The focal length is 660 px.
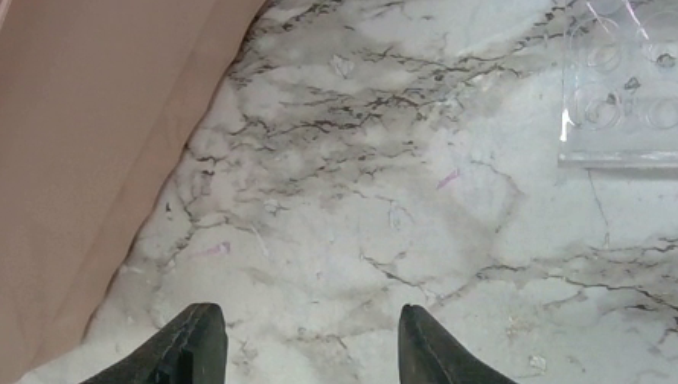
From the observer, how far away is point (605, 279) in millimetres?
231

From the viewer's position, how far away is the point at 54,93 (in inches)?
8.14

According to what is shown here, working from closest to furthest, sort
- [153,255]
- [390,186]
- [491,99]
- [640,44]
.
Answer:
[640,44]
[491,99]
[390,186]
[153,255]

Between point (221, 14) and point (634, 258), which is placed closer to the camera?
point (634, 258)

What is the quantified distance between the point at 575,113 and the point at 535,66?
0.022 meters

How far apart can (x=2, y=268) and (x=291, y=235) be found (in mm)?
116

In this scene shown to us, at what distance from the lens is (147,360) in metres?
0.105

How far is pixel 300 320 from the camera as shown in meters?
0.292

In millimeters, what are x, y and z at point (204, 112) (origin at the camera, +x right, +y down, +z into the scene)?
(-63, -37, 311)

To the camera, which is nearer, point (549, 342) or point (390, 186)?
point (549, 342)

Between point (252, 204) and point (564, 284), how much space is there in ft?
0.458

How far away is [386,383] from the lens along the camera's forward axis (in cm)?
27.3

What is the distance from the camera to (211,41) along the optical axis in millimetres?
269

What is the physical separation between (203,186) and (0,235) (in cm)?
10.2

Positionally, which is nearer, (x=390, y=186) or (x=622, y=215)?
(x=622, y=215)

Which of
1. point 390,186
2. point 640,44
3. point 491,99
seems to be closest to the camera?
point 640,44

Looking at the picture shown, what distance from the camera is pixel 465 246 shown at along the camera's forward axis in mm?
255

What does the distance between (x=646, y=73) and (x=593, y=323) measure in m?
0.088

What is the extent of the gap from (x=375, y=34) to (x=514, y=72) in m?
0.059

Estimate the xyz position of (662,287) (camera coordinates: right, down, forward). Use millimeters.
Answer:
(110, 32, 223)

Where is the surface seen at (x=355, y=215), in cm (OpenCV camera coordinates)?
(0.7, 1.0, 27.7)

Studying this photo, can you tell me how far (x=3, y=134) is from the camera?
0.652ft

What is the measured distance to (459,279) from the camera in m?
0.256
